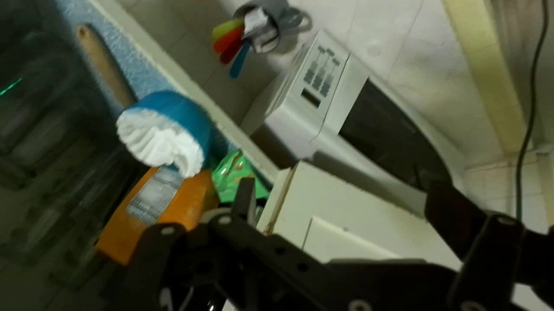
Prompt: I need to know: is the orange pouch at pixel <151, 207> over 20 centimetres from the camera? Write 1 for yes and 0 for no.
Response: 1

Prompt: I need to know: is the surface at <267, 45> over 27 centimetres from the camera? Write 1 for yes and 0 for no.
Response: 1

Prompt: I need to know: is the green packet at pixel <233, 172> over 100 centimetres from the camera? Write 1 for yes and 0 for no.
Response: 0

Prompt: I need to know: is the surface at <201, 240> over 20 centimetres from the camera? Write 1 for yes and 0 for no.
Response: 0

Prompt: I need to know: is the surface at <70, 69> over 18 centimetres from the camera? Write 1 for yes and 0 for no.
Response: 1

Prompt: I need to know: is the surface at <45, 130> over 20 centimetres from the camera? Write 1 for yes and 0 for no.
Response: 1

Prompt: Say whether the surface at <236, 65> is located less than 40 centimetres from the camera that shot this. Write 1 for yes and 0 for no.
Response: 0

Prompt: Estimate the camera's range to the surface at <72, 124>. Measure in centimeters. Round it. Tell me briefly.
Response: It's about 46 centimetres away.

